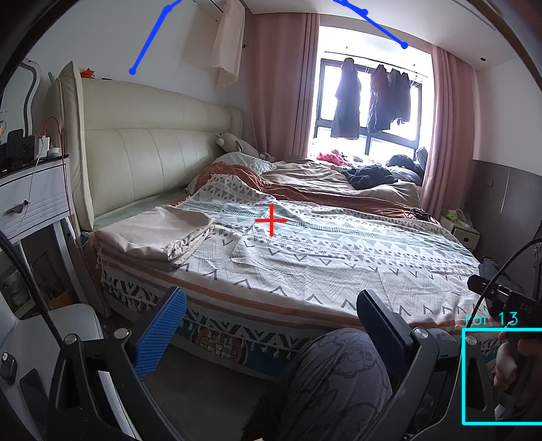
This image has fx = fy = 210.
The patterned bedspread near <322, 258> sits 25.1 inches from the camera.
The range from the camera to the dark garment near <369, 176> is 60.7 inches.
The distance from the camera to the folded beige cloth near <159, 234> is 23.1 inches.
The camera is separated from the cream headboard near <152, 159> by 36.3 inches.
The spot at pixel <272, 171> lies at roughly 60.7 inches from the camera.
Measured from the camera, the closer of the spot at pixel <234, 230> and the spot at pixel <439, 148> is the spot at pixel <234, 230>.
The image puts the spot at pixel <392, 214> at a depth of 46.5 inches.
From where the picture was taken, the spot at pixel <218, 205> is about 40.2 inches away.
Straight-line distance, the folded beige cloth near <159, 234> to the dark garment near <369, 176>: 61.9 inches.
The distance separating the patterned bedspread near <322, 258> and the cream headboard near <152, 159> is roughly 36.8 inches.
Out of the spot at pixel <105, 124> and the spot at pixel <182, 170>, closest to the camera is the spot at pixel <105, 124>.
